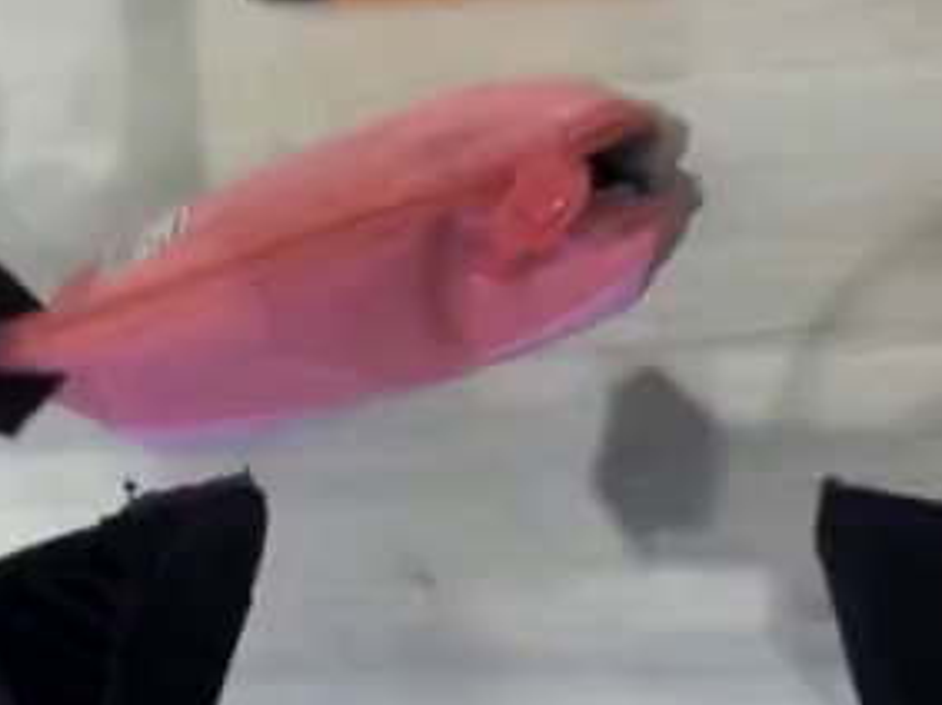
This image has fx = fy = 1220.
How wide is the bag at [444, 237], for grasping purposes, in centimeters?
7.5 centimeters
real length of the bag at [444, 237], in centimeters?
21.3 centimeters
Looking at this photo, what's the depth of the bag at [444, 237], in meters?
0.337 meters
